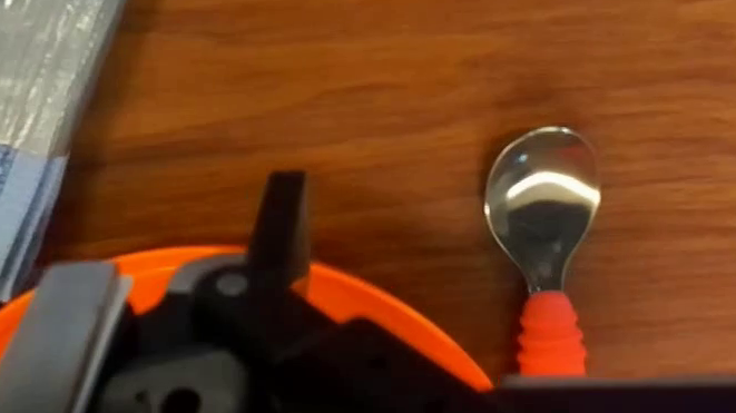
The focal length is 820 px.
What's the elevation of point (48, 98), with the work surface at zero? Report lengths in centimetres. 1.8 centimeters
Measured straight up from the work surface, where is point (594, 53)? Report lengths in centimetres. 0.0 centimeters
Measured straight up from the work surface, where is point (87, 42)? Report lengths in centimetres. 1.7 centimeters
